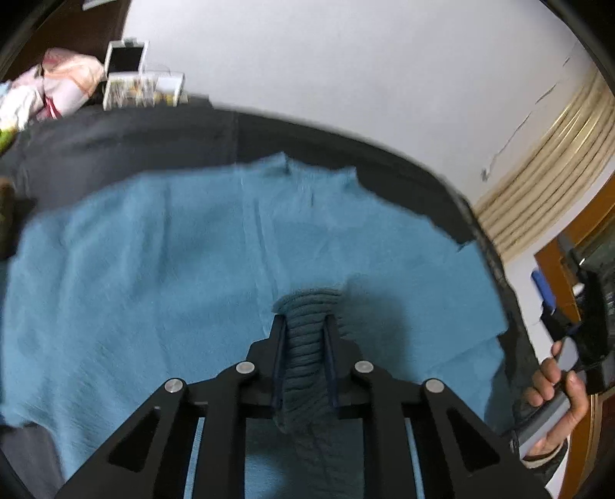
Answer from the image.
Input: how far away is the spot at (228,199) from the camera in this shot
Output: 204 mm
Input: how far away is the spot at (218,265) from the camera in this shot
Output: 171 mm
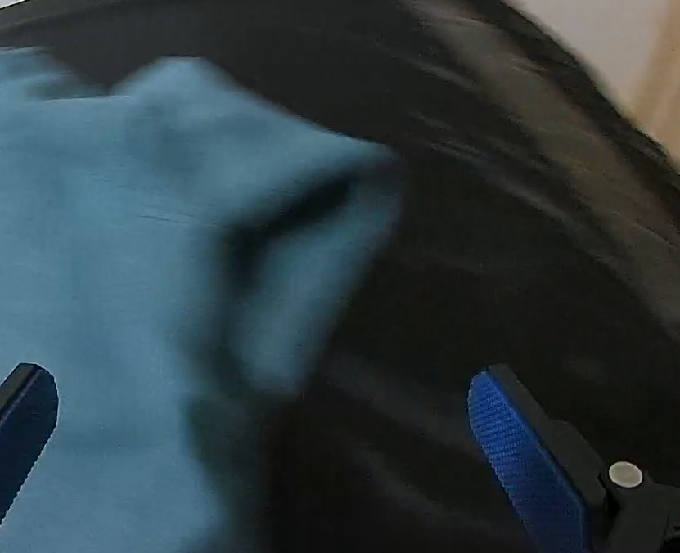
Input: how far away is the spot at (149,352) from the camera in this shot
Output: 180 mm
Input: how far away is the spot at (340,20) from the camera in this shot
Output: 370 mm
